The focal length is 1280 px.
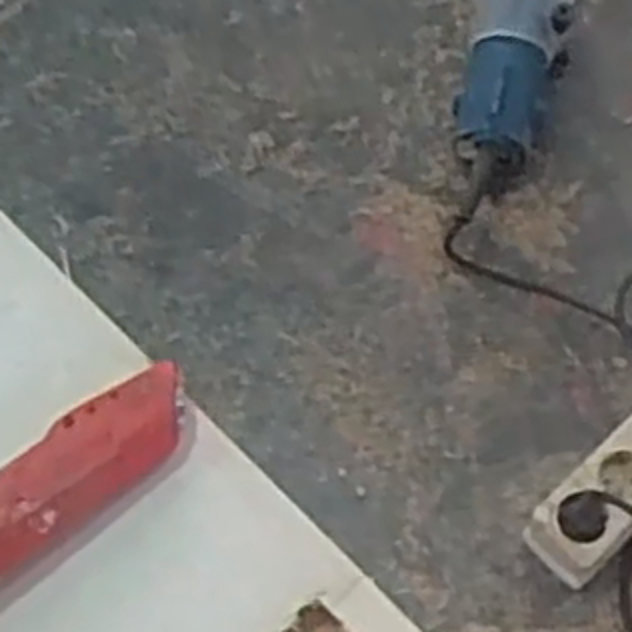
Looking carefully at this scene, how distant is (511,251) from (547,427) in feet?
0.514

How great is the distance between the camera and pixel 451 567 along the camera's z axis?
98.7 cm

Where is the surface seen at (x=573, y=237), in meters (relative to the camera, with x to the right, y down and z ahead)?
(0.218, -0.067, 1.079)

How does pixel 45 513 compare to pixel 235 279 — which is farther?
pixel 235 279

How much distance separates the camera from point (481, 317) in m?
1.061

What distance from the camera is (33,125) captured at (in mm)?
1185

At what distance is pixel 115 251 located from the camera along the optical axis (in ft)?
3.675

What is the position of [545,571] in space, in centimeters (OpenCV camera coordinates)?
(17.7, 19.8, 97.6)

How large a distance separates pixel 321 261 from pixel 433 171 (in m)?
0.128

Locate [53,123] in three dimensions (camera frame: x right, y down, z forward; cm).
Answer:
(-23.6, -17.3, 118.3)

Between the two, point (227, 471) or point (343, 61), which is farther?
point (343, 61)

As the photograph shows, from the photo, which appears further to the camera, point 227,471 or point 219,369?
point 219,369

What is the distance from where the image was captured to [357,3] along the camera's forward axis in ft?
3.938

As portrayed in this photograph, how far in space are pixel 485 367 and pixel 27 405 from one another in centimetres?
64.4

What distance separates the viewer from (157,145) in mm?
1162

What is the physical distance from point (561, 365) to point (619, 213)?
14.8 centimetres

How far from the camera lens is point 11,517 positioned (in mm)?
413

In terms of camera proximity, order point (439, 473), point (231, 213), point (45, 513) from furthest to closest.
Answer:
point (231, 213) → point (439, 473) → point (45, 513)

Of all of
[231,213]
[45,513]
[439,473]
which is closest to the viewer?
[45,513]

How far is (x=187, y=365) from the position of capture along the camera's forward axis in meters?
1.082

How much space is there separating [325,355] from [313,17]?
333 mm

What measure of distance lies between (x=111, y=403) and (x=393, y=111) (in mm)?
756

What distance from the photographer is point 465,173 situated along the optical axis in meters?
1.119
